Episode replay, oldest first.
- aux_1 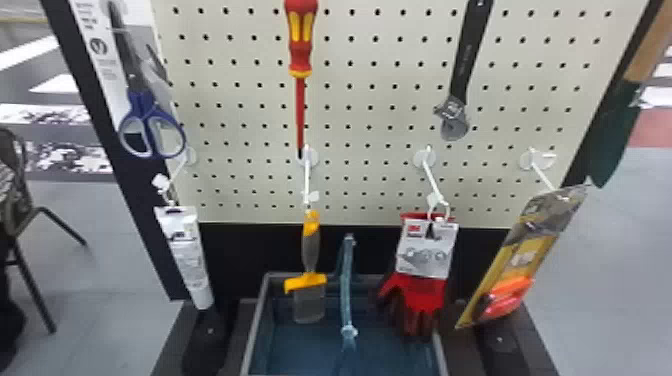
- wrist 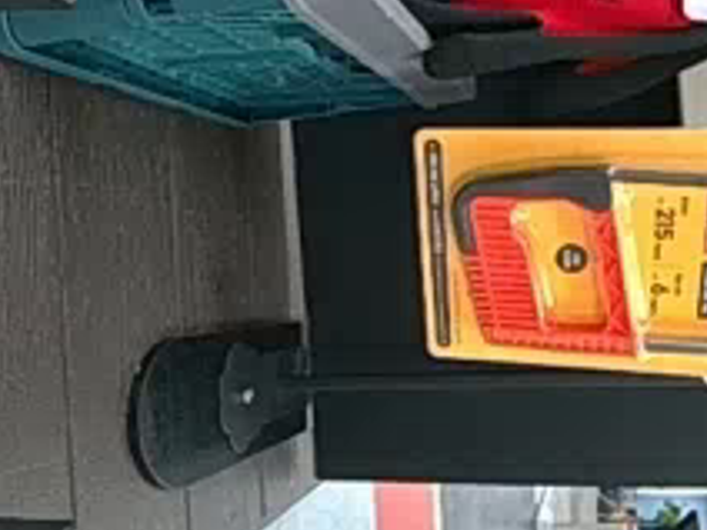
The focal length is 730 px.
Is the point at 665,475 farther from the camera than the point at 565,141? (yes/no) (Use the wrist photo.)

yes

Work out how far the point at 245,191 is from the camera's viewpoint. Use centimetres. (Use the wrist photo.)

about 48.1 cm

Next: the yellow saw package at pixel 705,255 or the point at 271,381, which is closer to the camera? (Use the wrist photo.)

the yellow saw package at pixel 705,255

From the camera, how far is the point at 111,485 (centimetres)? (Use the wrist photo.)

about 34.9 cm

